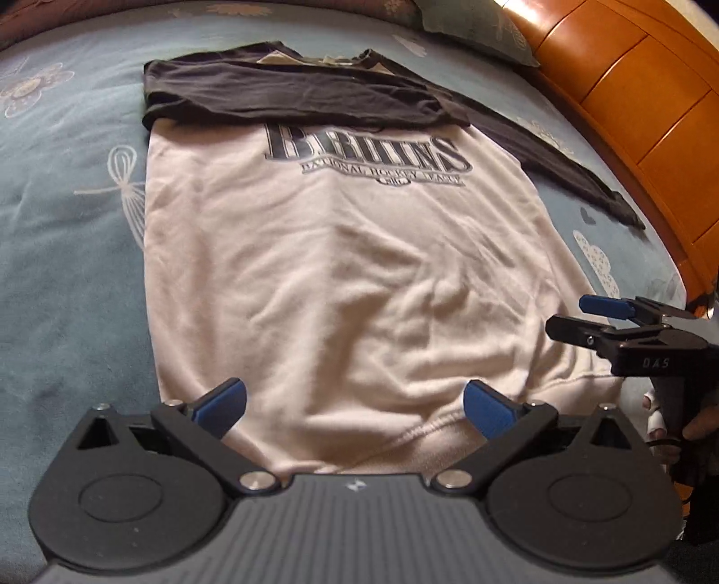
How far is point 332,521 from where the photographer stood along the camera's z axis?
1.96 inches

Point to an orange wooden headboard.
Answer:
(638,103)

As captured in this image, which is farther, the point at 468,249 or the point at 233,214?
the point at 468,249

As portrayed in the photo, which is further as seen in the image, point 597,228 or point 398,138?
point 597,228

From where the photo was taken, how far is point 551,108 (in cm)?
74.6

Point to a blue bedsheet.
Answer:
(68,252)

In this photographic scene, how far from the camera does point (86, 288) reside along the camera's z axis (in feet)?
0.535

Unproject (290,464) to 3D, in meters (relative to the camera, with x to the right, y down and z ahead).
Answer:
(-0.033, 0.081, 0.154)

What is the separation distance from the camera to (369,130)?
0.332 meters

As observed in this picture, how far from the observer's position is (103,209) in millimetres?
188

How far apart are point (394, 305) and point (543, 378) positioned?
0.143m

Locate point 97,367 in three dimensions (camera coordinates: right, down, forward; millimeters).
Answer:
(-148, 36, 147)

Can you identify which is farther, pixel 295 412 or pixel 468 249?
pixel 468 249

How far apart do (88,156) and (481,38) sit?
101.3 cm

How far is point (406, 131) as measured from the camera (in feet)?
1.155

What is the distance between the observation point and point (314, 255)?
0.717 ft

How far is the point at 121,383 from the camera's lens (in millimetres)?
149

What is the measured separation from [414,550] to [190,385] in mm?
139

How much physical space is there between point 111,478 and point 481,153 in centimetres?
44.3
